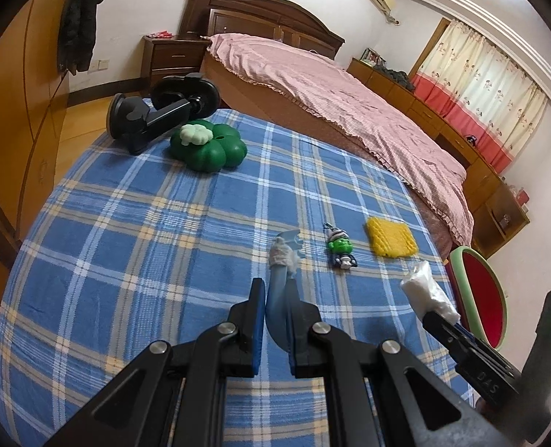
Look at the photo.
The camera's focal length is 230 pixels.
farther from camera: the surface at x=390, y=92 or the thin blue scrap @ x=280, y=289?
The surface at x=390, y=92.
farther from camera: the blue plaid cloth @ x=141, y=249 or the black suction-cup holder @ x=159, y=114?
The black suction-cup holder.
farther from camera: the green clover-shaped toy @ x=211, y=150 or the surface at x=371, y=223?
The surface at x=371, y=223.
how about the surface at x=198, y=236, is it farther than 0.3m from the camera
No.
